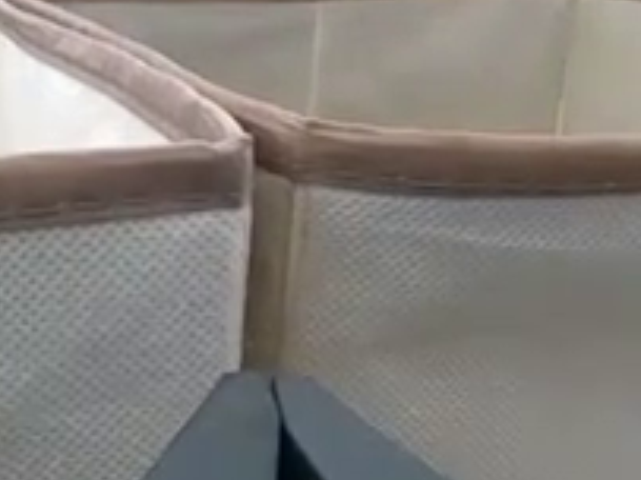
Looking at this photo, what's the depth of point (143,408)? 14.7 cm.
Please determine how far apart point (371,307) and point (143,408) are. 4.2 cm.
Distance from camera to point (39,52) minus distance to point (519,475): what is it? 9.1 cm.
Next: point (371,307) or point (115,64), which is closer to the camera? Point (371,307).
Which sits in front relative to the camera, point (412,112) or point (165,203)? Point (165,203).
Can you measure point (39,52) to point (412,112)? 26.8 cm.
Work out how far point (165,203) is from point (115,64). 9.1 cm.
